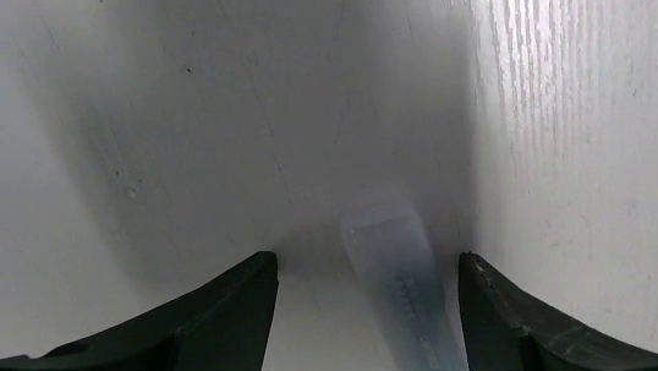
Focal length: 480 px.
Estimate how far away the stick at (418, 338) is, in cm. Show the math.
True size ≈ 2.2 cm
Edge pixels: (389, 349), (452, 326)
Size in pixels = √((452 − 389)² + (349 − 326)²) = 67 px
Distance = focal length × true size ÷ size in pixels = 480 × 2.2 ÷ 67 = 15.8 cm
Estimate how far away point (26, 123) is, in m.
0.126
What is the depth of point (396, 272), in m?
0.139
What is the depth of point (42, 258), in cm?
14.9
